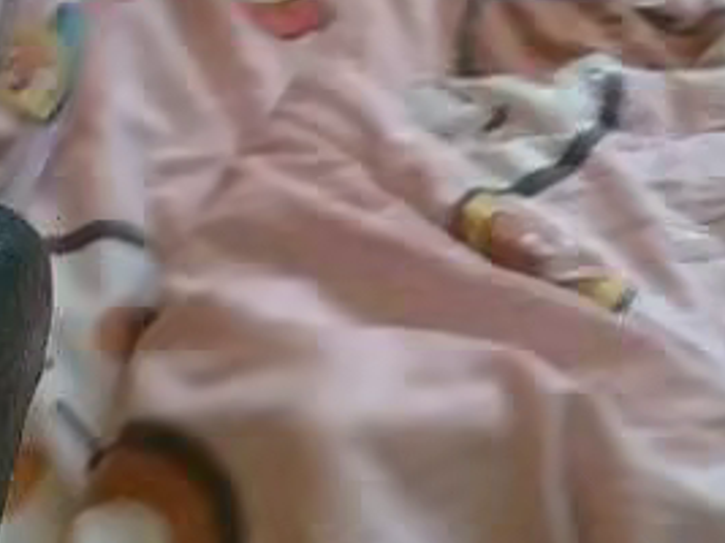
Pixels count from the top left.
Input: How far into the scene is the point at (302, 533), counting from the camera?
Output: 0.297 m.
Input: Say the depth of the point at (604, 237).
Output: 0.454 m.
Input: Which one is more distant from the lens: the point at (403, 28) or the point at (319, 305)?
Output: The point at (403, 28).
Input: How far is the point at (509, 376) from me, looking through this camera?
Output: 0.328 m.
